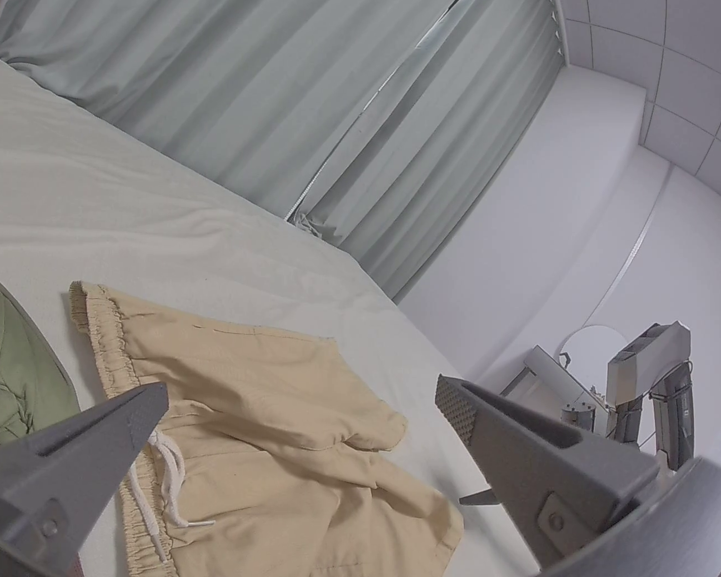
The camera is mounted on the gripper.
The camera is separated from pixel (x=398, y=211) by 174.8 centimetres.
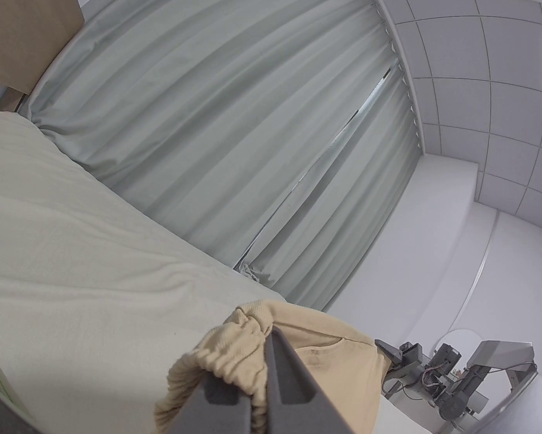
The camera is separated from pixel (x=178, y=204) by 96.5 centimetres.
